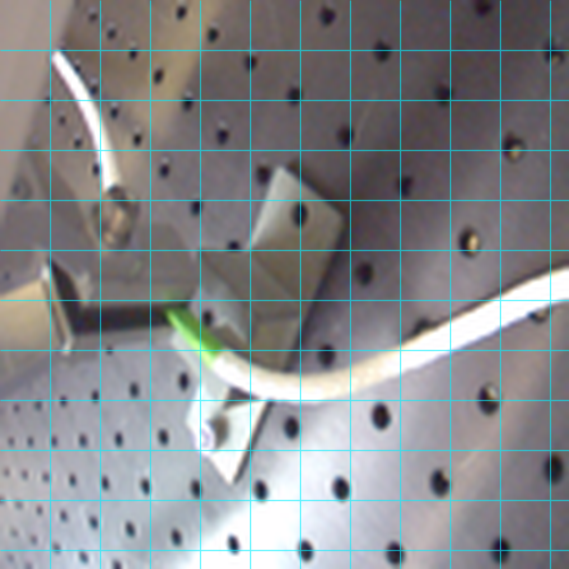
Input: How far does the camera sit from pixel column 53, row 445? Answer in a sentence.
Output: Pixel column 53, row 445 appears at a camera distance of 0.271 metres.
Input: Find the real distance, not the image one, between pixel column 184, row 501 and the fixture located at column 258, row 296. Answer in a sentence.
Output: A straight line from pixel column 184, row 501 to the fixture located at column 258, row 296 would be 0.090 metres long.
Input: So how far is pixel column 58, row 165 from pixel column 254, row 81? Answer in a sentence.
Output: The segment joining pixel column 58, row 165 and pixel column 254, row 81 has a length of 0.149 metres.
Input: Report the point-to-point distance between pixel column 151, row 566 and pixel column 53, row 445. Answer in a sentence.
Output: Taking depth into account, pixel column 151, row 566 and pixel column 53, row 445 are 0.099 metres apart.
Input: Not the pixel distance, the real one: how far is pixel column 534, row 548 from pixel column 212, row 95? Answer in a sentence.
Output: distance from pixel column 534, row 548 to pixel column 212, row 95 is roughly 0.170 metres
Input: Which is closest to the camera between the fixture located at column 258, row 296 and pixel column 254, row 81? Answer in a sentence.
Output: Depth-wise, of the fixture located at column 258, row 296 and pixel column 254, row 81, the nearer is the fixture located at column 258, row 296.
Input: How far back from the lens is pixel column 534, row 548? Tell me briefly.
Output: Pixel column 534, row 548 is at a depth of 0.122 metres.
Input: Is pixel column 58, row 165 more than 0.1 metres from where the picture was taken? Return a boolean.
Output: True
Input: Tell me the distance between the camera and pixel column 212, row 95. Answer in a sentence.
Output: In camera coordinates, pixel column 212, row 95 has a depth of 0.194 metres.
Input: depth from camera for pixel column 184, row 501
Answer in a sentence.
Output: From the lens, pixel column 184, row 501 is about 0.202 metres away.
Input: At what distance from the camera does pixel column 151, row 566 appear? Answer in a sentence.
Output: From the lens, pixel column 151, row 566 is about 0.216 metres away.
